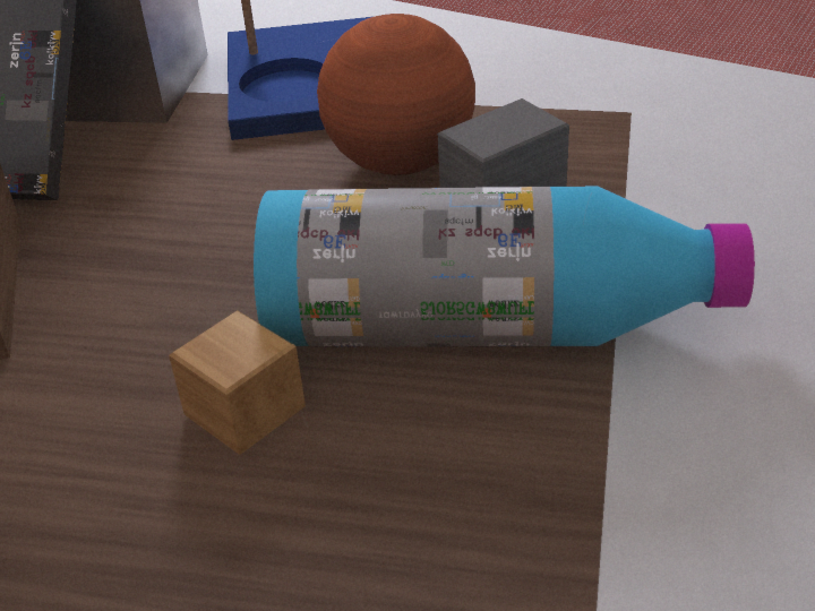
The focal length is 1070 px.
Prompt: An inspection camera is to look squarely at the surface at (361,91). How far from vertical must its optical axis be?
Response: roughly 63 degrees

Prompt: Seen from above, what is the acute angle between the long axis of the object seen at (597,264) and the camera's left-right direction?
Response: roughly 3 degrees

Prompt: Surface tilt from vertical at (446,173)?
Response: roughly 0 degrees

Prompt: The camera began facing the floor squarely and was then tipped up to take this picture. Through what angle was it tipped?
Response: roughly 51 degrees

